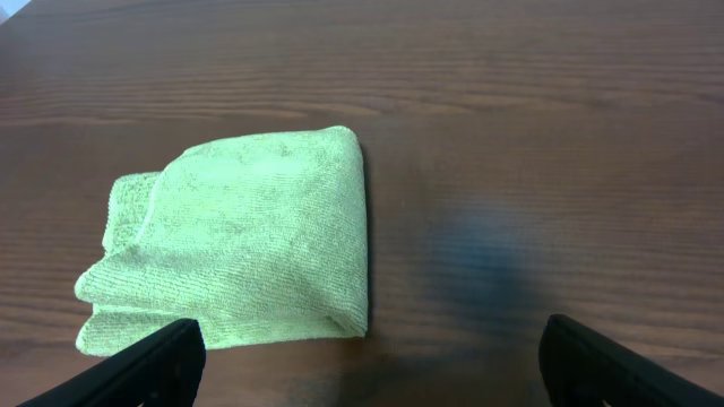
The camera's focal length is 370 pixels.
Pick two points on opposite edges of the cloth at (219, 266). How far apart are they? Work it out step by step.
Real size ≈ 12.6 cm
Edge pixels: (209, 142), (227, 346)
Apparent size = sqrt((227 - 209)^2 + (346 - 142)^2) = 205 px
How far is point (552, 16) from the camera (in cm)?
35.3
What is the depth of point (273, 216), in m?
0.201
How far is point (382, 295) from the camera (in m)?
0.209
